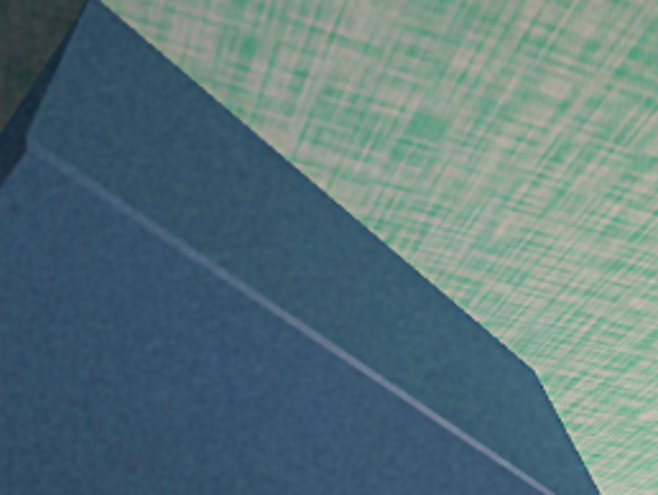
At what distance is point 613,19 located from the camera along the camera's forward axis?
0.12 metres

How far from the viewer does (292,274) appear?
0.09 meters

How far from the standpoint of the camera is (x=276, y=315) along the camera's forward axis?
0.263 ft

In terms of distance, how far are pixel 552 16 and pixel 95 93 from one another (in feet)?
0.27

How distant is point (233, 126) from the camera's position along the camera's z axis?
114 mm

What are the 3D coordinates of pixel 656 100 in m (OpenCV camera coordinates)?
(0.062, -0.027, 0.135)

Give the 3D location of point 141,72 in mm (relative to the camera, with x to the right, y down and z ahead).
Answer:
(-31, -28, 95)

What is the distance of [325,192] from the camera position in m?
0.13

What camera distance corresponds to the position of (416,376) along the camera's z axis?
105mm

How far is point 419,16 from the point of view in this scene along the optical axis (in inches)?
4.55

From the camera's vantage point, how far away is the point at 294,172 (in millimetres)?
125

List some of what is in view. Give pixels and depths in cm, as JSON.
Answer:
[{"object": "box", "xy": [169, 399], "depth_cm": 8.7}]
